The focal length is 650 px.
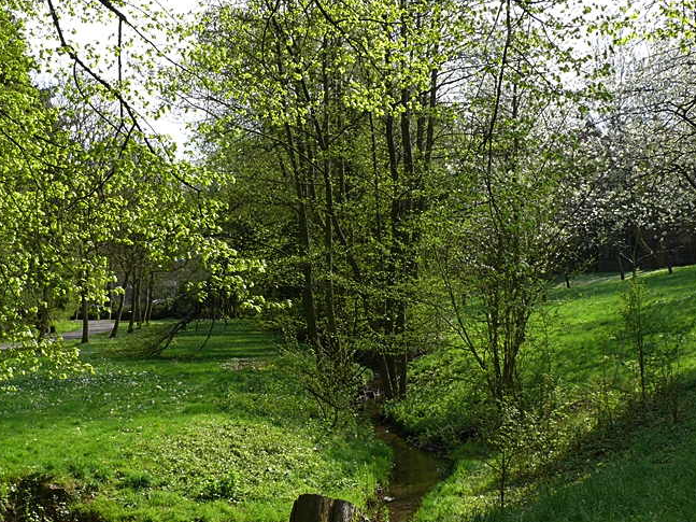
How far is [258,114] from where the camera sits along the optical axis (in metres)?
9.33

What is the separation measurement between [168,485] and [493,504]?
5122 millimetres

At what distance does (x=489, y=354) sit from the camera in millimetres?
11845

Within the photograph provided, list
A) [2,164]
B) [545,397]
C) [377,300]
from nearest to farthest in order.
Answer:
[2,164] → [545,397] → [377,300]

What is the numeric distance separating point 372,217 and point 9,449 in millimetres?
11750

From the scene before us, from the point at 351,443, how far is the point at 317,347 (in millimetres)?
2970

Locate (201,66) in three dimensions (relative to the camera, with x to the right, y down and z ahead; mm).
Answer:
(-1961, -2594, 8755)

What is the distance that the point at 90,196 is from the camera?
7.64m

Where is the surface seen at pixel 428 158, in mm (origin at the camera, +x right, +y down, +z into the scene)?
(2326, -2964, 19493)

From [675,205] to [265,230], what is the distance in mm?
18970

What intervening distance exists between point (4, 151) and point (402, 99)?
10.4 metres

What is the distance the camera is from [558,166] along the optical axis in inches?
420

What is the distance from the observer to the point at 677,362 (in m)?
14.1

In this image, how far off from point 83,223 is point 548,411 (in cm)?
742

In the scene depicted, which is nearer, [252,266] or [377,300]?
[252,266]

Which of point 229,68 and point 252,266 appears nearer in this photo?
point 252,266

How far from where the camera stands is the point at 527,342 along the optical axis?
1268 centimetres

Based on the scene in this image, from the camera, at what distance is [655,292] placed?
25.0 metres

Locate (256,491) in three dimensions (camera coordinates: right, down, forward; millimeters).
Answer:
(-1501, 3781, 10442)

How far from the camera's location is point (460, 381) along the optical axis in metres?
15.0

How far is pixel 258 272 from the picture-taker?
7.97 metres

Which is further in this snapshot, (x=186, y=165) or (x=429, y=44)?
(x=429, y=44)

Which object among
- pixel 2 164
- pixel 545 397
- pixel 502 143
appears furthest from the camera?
pixel 545 397
